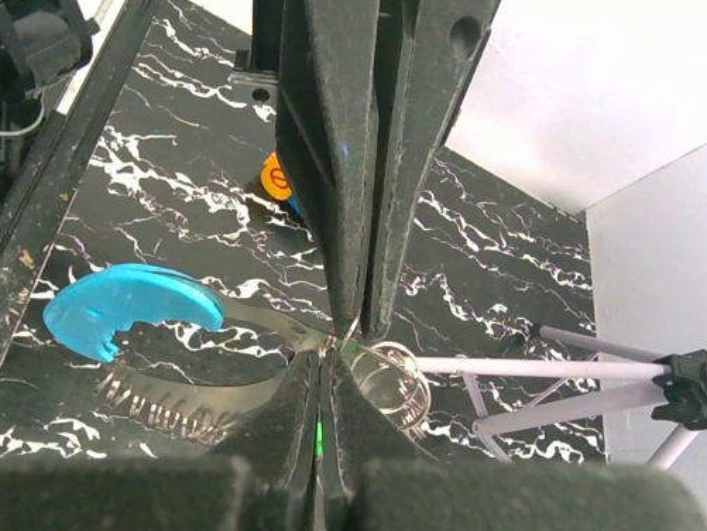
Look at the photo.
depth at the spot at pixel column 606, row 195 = 915 mm
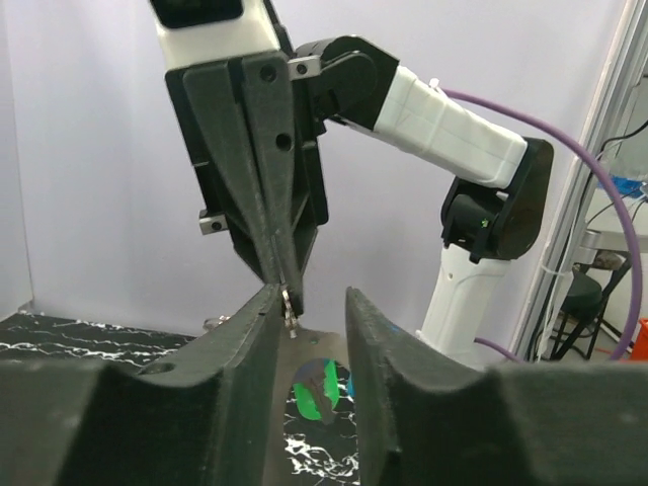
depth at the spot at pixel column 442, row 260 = 478 mm
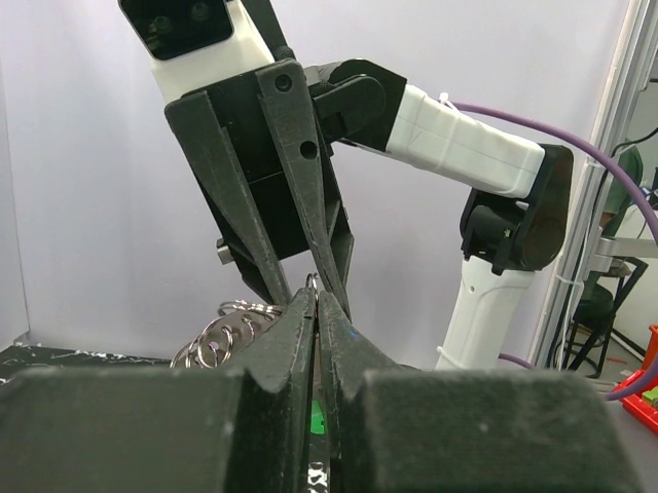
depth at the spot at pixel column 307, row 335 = 99 mm
